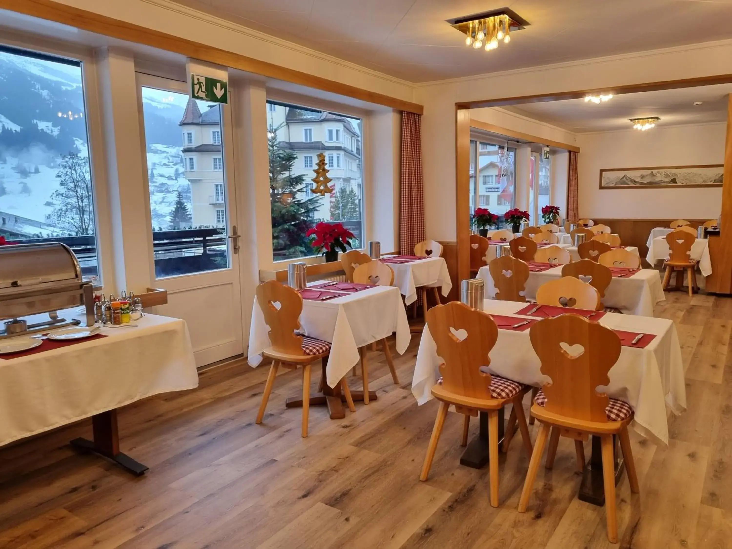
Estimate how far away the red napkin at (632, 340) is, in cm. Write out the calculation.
Edges: (613, 331), (656, 336)
Physical size ≈ 17.9 cm
Size in pixels = √((656 - 613)² + (336 - 331)²) = 43 px
Focal length ≈ 540 px
Distance = focal length · physical size / size in pixels = 540 · 17.9 / 43 = 224.8 cm
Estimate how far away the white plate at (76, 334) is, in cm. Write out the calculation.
Edges: (47, 337), (99, 330)
Physical size ≈ 23.8 cm
Size in pixels = √((99 - 47)² + (337 - 330)²) = 52 px
Distance = focal length · physical size / size in pixels = 540 · 23.8 / 52 = 247.2 cm
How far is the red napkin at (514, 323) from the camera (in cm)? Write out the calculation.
Edges: (490, 315), (538, 320)
Physical size ≈ 23.1 cm
Size in pixels = √((538 - 490)² + (320 - 315)²) = 48 px
Distance = focal length · physical size / size in pixels = 540 · 23.1 / 48 = 259.9 cm
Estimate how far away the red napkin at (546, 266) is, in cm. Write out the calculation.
Edges: (527, 262), (562, 265)
Physical size ≈ 29.8 cm
Size in pixels = √((562 - 527)² + (265 - 262)²) = 35 px
Distance = focal length · physical size / size in pixels = 540 · 29.8 / 35 = 459.8 cm
